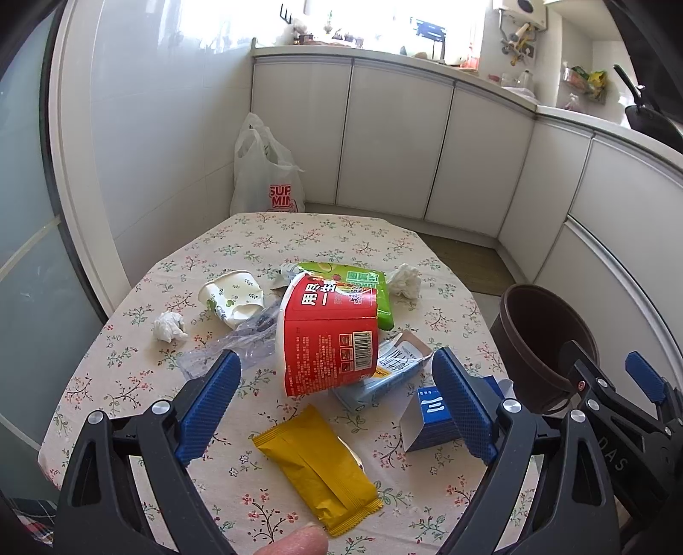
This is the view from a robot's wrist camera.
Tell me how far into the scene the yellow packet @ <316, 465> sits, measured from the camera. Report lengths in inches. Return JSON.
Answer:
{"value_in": 7.6}
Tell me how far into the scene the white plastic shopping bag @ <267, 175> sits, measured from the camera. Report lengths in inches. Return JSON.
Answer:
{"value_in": 33.8}
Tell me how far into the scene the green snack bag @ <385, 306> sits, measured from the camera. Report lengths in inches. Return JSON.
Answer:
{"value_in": 13.9}
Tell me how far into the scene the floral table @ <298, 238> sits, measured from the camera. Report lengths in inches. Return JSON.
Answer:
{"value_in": 20.9}
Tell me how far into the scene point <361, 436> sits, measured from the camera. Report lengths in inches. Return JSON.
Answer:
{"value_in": 9.4}
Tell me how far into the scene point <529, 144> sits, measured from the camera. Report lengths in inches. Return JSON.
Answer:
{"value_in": 31.3}
